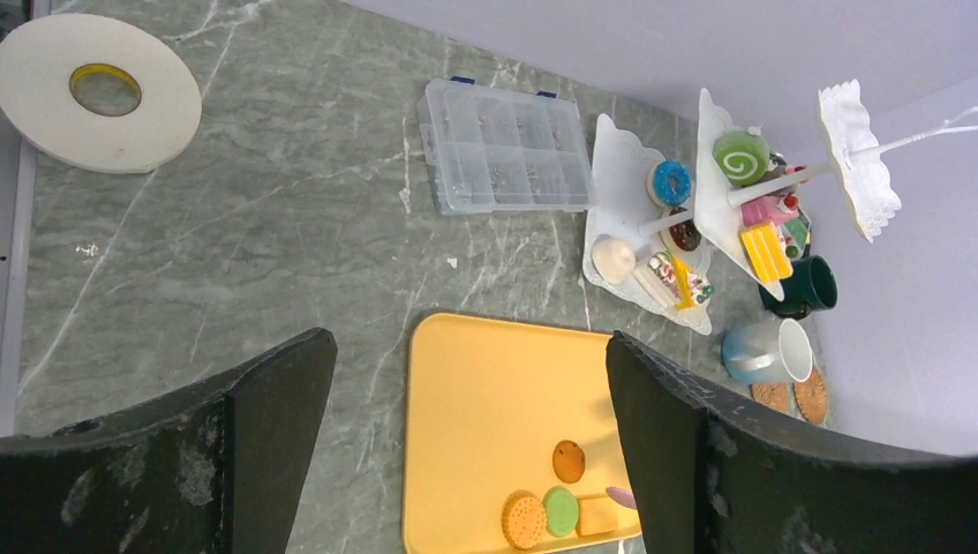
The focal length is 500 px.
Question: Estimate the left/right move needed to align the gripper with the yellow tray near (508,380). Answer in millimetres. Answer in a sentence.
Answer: The off-center distance of the yellow tray near (508,380) from the gripper centerline is 25 mm to the right.

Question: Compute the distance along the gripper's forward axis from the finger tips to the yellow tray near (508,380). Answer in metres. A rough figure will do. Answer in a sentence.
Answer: Counting only the direction the gripper points, the yellow tray near (508,380) is ahead of the jaw tips by 0.16 m.

